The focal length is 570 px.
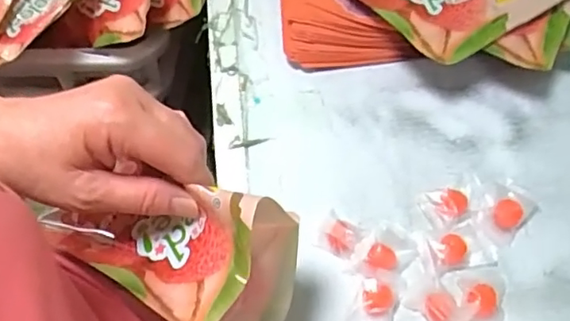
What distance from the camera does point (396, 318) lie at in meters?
0.395

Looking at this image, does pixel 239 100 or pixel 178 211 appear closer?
pixel 178 211

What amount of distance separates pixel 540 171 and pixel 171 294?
304 mm

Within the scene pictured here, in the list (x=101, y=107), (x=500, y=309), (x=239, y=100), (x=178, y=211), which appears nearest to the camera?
(x=101, y=107)

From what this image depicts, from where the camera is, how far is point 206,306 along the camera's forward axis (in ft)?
0.936

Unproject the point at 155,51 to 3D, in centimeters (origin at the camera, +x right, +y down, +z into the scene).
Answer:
(-13.4, -11.3, 59.0)

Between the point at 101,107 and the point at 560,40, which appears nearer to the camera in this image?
the point at 101,107

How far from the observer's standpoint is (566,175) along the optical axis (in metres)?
0.439

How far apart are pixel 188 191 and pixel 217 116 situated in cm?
19.2

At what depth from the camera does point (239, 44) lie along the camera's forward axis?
543 mm

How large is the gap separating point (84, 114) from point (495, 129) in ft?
1.091

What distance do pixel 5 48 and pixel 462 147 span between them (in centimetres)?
42.9

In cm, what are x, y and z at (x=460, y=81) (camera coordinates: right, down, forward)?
(15.4, -6.9, 50.0)

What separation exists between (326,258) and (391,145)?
116 millimetres

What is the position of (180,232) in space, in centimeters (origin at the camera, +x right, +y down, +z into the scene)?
(-6.1, 4.2, 33.1)

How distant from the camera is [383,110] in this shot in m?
0.487

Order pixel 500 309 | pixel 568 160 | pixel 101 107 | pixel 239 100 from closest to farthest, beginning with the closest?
pixel 101 107
pixel 500 309
pixel 568 160
pixel 239 100

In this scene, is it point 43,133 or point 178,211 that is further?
point 178,211

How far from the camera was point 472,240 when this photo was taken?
0.425 meters

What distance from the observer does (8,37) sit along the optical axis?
547 millimetres

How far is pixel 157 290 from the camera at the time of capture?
29.8 cm

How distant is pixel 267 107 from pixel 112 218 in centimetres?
19.0

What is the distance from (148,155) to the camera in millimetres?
294
